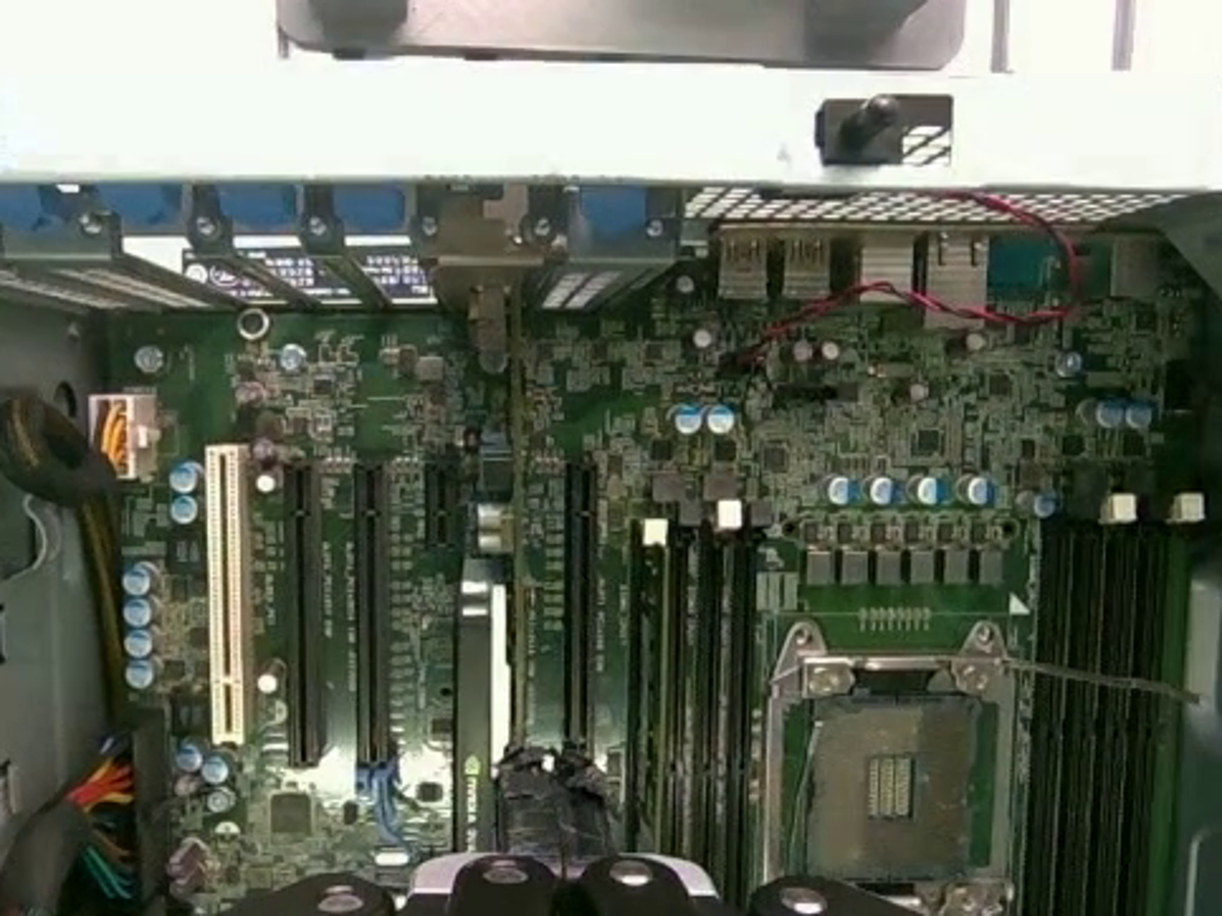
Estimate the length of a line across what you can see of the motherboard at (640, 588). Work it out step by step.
Actual size ≈ 27.5 cm
Opposite edges: (125, 588), (1048, 588)
Size in the image = 1048 - 125 = 923 px
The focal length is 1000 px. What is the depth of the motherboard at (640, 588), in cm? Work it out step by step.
Depth = focal length * actual size / size in the image = 1000 * 27.5 / 923 = 29.8 cm
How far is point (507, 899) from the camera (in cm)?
10.4
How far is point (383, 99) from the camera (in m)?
0.14
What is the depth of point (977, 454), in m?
0.30
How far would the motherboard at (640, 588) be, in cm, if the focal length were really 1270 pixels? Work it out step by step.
Depth = focal length * actual size / size in the image = 1270 * 27.5 / 923 = 37.8 cm
